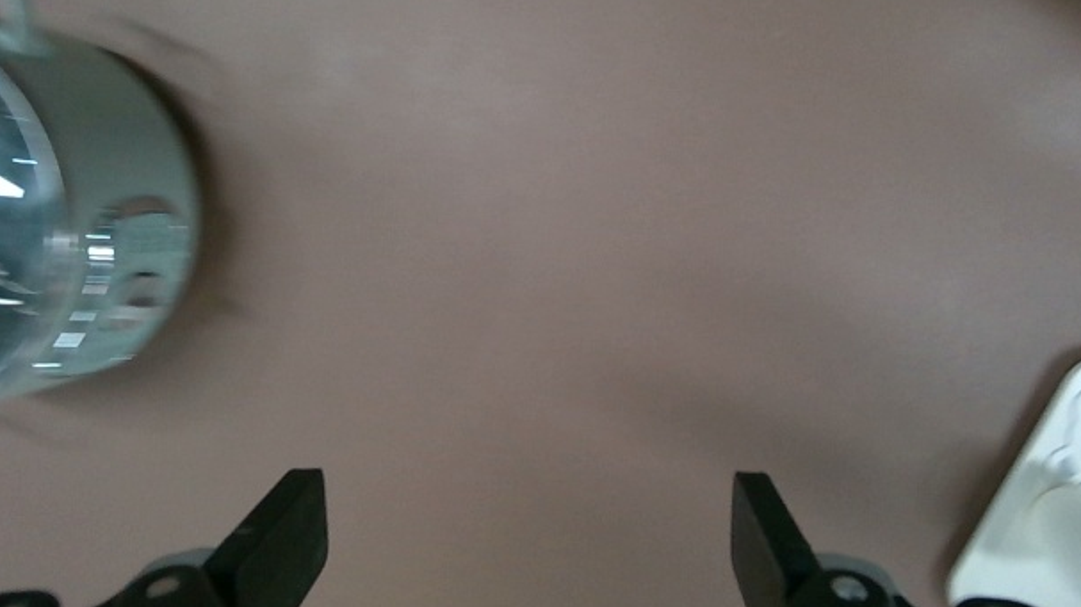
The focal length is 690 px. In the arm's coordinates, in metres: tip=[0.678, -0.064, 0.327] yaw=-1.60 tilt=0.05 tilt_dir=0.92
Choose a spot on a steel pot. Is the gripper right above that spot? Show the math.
Steel pot: at (79, 239)
Where the gripper would land: (578, 308)
Offset right in the picture ≈ -0.269 m
Offset up in the picture ≈ 0.059 m
Picture right, in the arm's axes = (cos(yaw), sin(yaw)) = (cos(-1.60), sin(-1.60)) = (-0.029, -1.000)
Picture up, in the arm's axes = (-sin(yaw), cos(yaw)) = (1.000, -0.029)
Move = offset right * picture right + offset up * picture up = -0.269 * (-0.029, -1.000) + 0.059 * (1.000, -0.029) = (0.067, 0.267) m
Goal = tip + move = (0.678, -0.064) + (0.067, 0.267) = (0.745, 0.203) m
Distance to move = sqrt(0.067^2 + 0.267^2) = 0.275 m
Lined up (within 0.02 m)? 0.275 >= 0.02, so no
